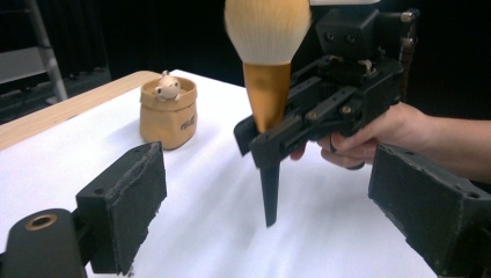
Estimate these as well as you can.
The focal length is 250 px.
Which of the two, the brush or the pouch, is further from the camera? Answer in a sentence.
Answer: Between the brush and the pouch, the one lying at greater depth is the pouch.
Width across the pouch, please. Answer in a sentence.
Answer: The pouch is roughly 0.073 meters across.
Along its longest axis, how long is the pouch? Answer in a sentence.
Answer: The estimate for the length of the pouch is 0.102 meters.
